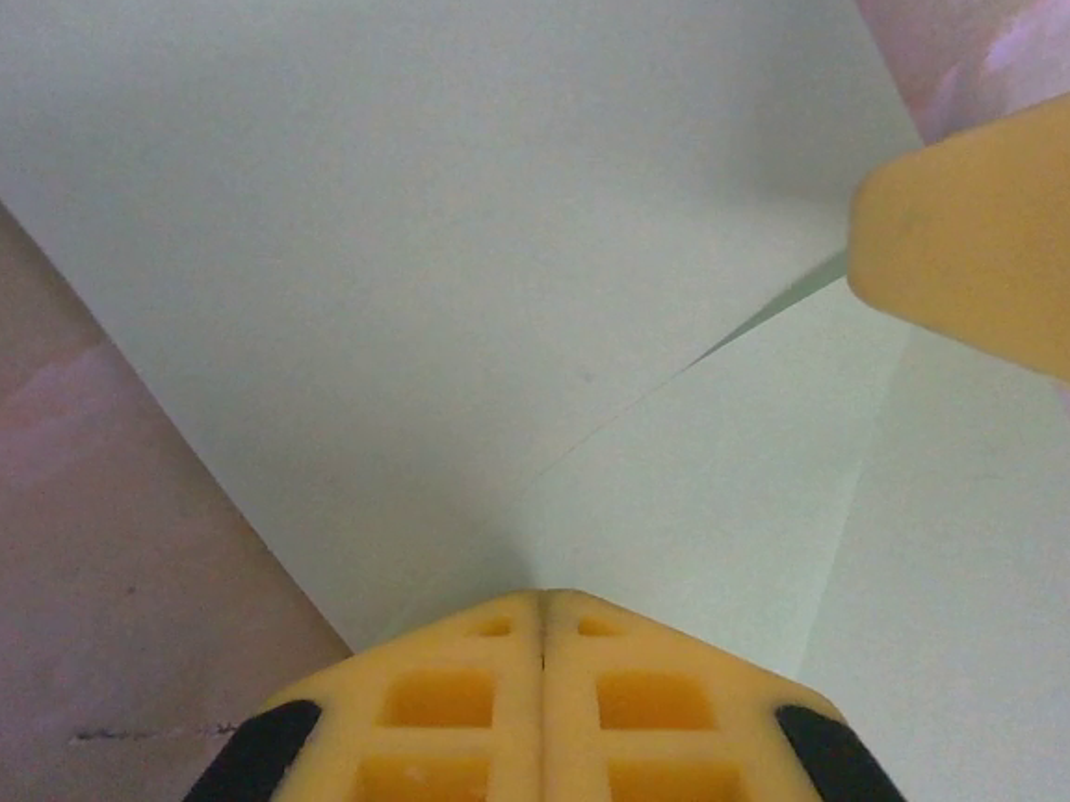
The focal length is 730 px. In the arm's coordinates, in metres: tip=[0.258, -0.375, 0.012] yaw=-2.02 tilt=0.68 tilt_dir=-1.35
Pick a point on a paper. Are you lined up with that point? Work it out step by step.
Paper: pixel (443, 245)
Spot straight below the gripper: (543, 583)
Error right in the picture ≈ -0.015 m
Error up in the picture ≈ 0.043 m
Picture right, in the arm's axes = (cos(yaw), sin(yaw)) = (cos(-2.02), sin(-2.02)) = (-0.434, -0.901)
Picture up, in the arm's axes = (-sin(yaw), cos(yaw)) = (0.901, -0.434)
Move = error right · picture right + error up · picture up = -0.015 · (-0.434, -0.901) + 0.043 · (0.901, -0.434) = (0.045, -0.005) m
Target = tip + move = (0.258, -0.375) + (0.045, -0.005) = (0.303, -0.380) m
Length of the move = √(0.045² + (-0.005)²) = 0.045 m
Lined up (within 0.02 m)? 0.045 ≥ 0.02, so no
